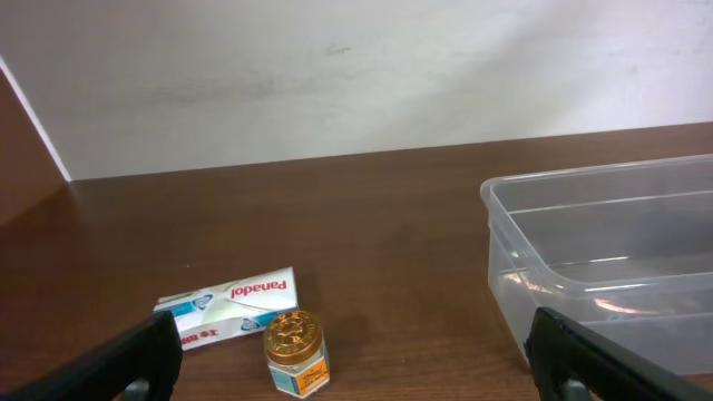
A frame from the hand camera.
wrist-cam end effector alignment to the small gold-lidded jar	4 centimeters left; 12 centimeters down.
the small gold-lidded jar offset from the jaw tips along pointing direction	10 centimeters.
